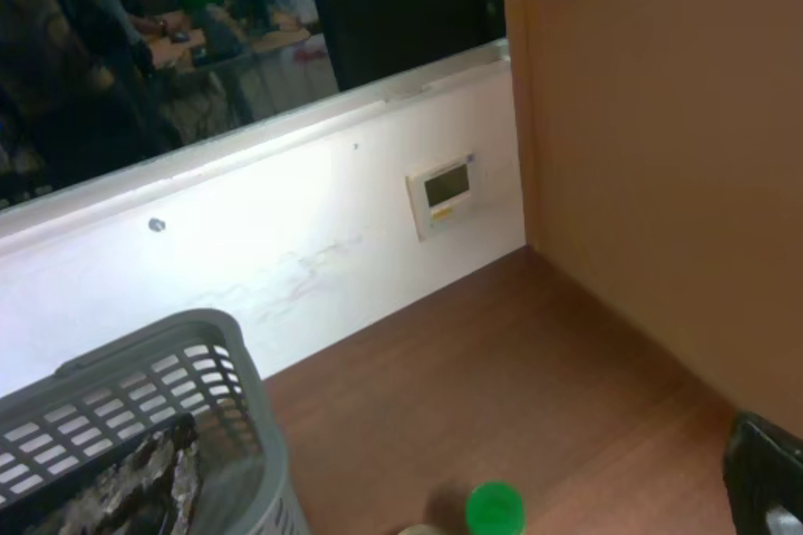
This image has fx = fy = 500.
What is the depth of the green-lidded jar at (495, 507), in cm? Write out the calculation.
Real size: about 6.5 cm
Edge pixels: (466, 507), (523, 507)
Apparent size = 523 - 466 = 57 px
Distance from the camera = focal length * real size / apparent size = 500 * 6.5 / 57 = 57.0 cm
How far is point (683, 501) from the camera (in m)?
0.624
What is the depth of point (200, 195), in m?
0.643
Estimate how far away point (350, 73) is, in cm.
78.4
